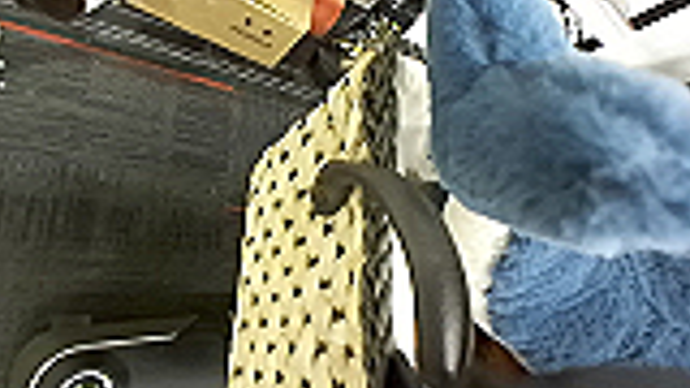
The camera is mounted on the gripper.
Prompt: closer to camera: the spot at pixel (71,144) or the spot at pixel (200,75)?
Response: spot at pixel (71,144)

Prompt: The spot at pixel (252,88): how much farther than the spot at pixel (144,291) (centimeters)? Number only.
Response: 20.7

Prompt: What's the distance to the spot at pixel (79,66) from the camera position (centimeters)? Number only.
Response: 80.4

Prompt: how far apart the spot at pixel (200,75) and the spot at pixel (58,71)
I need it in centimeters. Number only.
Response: 28.0

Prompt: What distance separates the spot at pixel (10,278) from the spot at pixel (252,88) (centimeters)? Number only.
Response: 65.4

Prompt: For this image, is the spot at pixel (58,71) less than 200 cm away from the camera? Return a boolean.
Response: True

